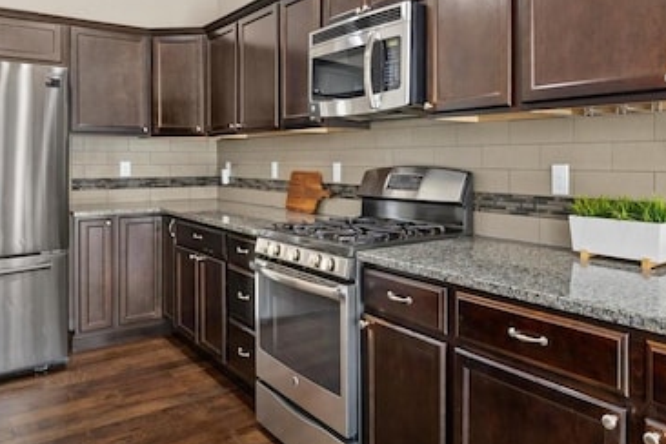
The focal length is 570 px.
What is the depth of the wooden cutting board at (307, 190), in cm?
360.4
